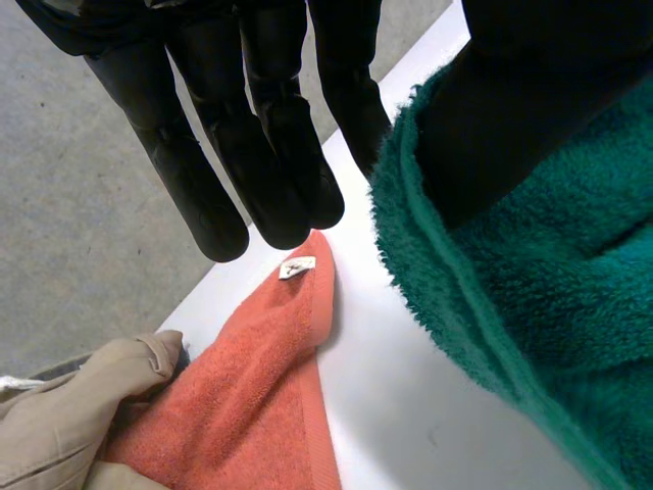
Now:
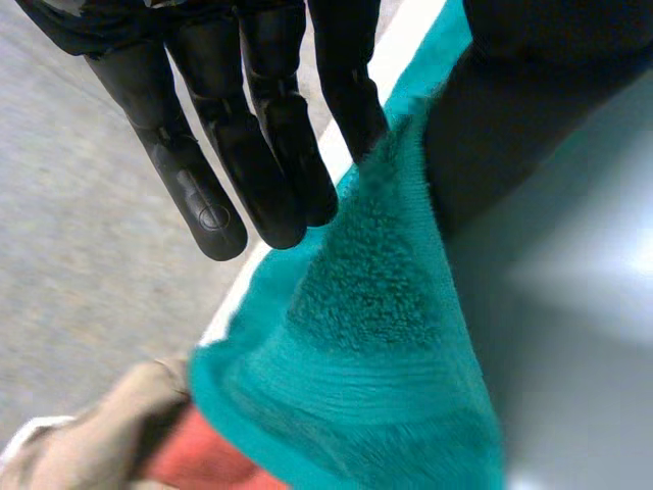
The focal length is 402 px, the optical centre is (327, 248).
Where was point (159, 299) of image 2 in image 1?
[139, 261]
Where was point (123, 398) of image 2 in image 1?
[103, 373]
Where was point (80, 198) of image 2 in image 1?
[75, 142]
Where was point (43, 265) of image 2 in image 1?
[23, 204]
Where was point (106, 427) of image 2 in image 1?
[84, 402]
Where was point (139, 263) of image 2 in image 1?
[125, 221]
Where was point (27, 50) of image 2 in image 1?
out of view
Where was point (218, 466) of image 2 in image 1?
[189, 457]
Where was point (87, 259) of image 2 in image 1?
[71, 207]
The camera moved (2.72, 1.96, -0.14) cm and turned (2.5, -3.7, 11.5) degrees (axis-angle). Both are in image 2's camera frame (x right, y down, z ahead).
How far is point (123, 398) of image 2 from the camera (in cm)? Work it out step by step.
Match in image 1: (103, 373)
Lens distortion: small
Without the rotation = (103, 373) rotated by (-2.5, 3.7, -11.5) degrees = (163, 427)
Shift in x = 163 - 123 = 40 px
Pixels from centre = 163 - 327 = -164 px
Depth = (focal length * move right - pixels from centre * move ahead) / shift = (402 * 2.72 - (-164) * (-0.14)) / 40 = (1093.44 - 22.96) / 40 = 1070.48 / 40 = 26.8 cm
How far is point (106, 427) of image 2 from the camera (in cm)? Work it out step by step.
Match in image 1: (84, 402)
Lens distortion: small
Without the rotation = (84, 402) rotated by (-2.5, 3.7, -11.5) degrees = (150, 459)
Shift in x = 150 - 106 = 44 px
Pixels from centre = 150 - 327 = -177 px
Depth = (focal length * move right - pixels from centre * move ahead) / shift = (402 * 2.72 - (-177) * (-0.14)) / 44 = (1093.44 - 24.78) / 44 = 1068.66 / 44 = 24.3 cm
